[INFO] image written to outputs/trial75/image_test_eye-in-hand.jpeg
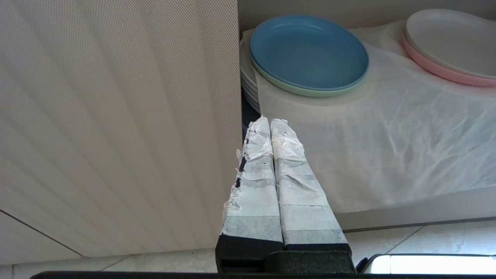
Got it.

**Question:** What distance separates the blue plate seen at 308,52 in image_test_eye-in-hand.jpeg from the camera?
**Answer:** About 0.429 meters.

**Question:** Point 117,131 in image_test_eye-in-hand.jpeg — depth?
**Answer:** That's 0.293 meters.

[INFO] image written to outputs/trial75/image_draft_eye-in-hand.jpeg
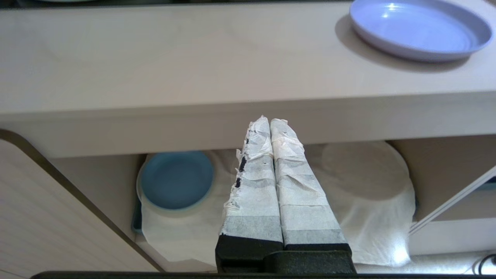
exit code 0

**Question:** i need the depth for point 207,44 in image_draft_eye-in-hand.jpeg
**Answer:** The camera is 0.374 meters from point 207,44 in image_draft_eye-in-hand.jpeg.

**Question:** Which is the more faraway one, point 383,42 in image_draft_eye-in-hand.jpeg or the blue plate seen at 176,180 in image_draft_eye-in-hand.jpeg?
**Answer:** The blue plate seen at 176,180 in image_draft_eye-in-hand.jpeg, it's more distant.

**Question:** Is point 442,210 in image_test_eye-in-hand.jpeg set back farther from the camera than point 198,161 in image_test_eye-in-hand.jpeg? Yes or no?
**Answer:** Yes.

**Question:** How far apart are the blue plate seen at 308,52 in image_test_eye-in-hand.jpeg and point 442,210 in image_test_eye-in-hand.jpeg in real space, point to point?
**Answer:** ~0.517 meters

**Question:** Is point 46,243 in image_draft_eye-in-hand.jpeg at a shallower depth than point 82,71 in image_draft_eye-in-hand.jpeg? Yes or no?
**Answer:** No.

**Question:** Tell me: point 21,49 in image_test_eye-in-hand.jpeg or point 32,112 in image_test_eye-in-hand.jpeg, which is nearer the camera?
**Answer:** Point 21,49 in image_test_eye-in-hand.jpeg is closer to the camera.

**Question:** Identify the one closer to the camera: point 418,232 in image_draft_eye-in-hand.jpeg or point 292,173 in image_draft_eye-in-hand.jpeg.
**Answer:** Pretty sure it's point 292,173 in image_draft_eye-in-hand.jpeg.

